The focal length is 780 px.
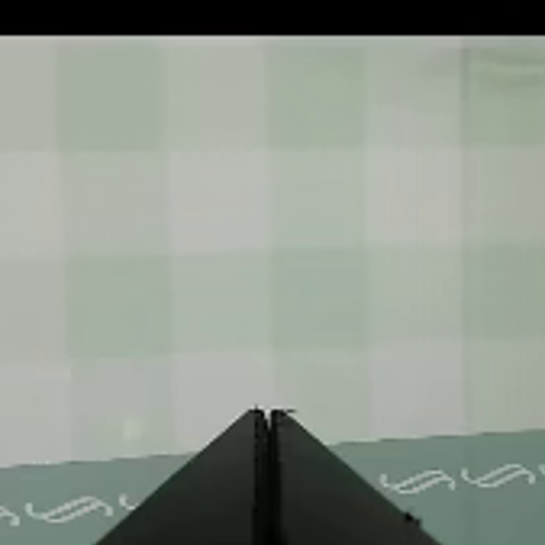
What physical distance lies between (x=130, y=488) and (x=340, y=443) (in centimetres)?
8.5

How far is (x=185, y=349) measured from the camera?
30.0cm

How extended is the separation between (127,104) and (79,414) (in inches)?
4.69

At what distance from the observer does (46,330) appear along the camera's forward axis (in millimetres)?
293

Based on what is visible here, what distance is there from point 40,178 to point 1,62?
0.145ft

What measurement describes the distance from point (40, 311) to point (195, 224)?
0.07 metres

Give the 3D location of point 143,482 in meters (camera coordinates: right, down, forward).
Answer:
(-0.050, 0.082, 0.298)

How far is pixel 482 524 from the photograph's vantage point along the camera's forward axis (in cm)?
31.7

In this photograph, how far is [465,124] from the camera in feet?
1.04

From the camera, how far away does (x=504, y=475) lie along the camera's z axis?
12.54 inches

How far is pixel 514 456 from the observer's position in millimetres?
319

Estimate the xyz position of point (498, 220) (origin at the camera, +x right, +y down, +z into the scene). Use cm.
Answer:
(9.3, -2.1, 31.9)

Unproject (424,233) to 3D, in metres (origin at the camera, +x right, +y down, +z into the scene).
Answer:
(0.061, -0.016, 0.314)

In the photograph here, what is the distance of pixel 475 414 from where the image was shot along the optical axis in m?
0.32

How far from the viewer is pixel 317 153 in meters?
0.31

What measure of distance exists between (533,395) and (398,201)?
0.10 meters

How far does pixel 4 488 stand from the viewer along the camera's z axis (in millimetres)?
290

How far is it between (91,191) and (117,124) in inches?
1.08
